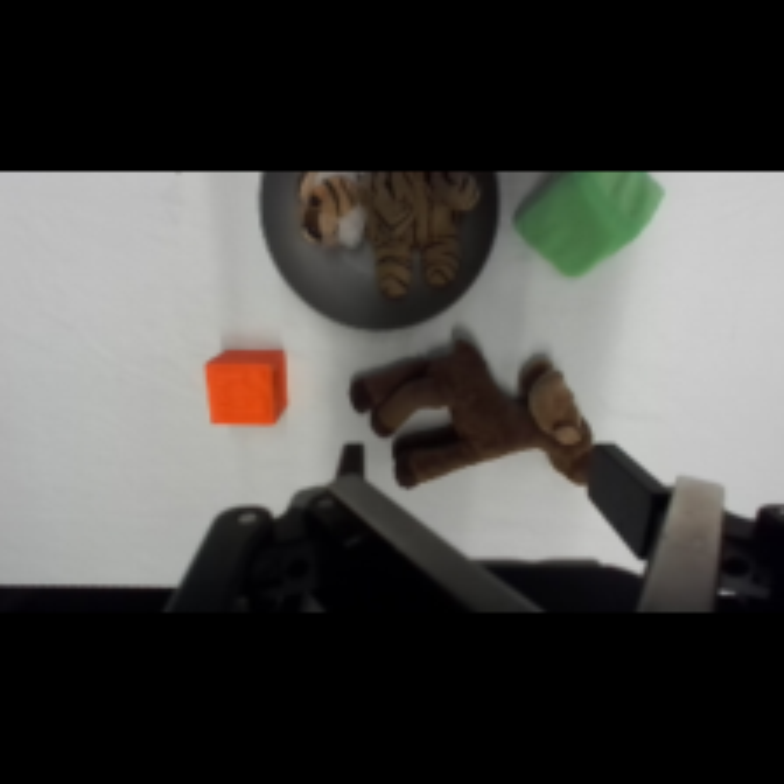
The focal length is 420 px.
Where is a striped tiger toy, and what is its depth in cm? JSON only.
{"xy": [404, 215], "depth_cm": 28.9}
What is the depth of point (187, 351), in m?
0.397
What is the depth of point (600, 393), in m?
0.411
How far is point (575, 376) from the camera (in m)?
0.406
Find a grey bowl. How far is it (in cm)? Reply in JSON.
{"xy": [341, 285], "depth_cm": 35.8}
